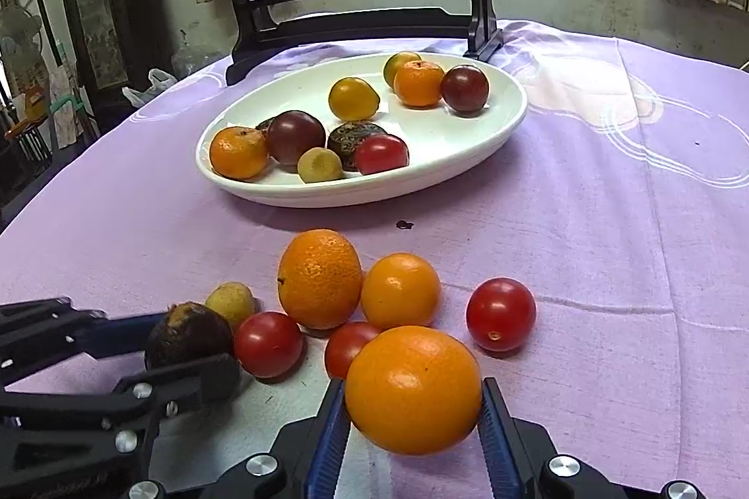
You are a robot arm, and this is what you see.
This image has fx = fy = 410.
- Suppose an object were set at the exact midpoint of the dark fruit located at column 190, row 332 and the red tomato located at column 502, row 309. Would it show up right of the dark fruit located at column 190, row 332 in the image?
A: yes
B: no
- A: yes
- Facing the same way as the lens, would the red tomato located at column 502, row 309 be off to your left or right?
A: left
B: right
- B: right
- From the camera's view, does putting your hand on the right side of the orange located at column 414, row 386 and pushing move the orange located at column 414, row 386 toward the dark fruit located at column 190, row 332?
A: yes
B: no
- A: yes
